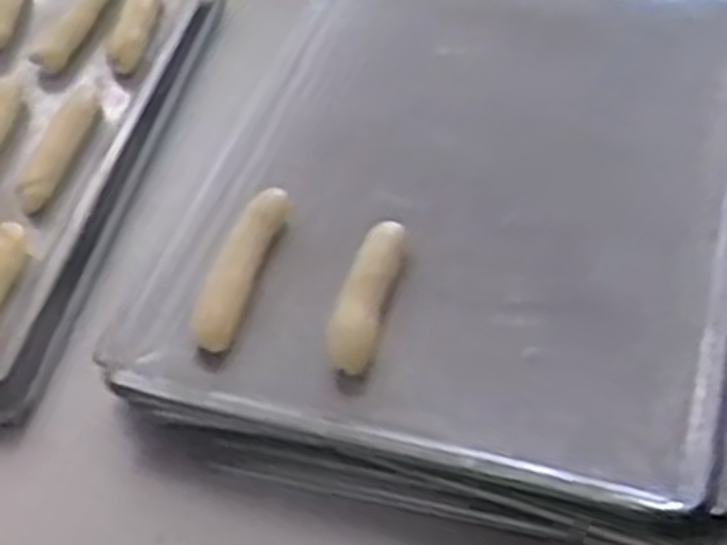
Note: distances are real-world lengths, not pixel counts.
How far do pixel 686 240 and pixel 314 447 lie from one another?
0.260m

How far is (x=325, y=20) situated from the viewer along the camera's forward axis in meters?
0.900

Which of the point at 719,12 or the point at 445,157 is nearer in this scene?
the point at 445,157

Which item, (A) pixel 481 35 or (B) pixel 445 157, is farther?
(A) pixel 481 35

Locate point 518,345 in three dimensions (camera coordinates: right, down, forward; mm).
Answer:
(88, 41, 696)

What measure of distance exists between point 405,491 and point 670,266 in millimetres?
209

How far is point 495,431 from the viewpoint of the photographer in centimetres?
65.3

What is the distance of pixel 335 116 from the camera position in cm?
81.1

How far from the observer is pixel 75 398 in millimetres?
714

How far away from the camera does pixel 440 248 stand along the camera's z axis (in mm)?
737

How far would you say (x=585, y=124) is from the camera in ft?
2.633

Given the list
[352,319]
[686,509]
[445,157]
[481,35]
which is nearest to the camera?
[686,509]

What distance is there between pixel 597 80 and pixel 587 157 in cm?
8.8

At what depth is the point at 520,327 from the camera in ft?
2.311

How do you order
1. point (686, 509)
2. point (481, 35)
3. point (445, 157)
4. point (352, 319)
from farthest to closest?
point (481, 35), point (445, 157), point (352, 319), point (686, 509)

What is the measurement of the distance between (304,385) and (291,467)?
0.049 meters

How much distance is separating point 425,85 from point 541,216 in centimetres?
13.9

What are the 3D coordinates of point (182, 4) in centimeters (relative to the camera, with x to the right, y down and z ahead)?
(-15.1, -22.5, 99.2)

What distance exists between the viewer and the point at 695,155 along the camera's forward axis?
788 millimetres

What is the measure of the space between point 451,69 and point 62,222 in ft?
0.963

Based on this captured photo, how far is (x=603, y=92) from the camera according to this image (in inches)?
32.71

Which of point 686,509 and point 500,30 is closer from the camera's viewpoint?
point 686,509

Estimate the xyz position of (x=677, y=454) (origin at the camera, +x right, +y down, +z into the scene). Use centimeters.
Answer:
(16.1, 9.3, 63.9)
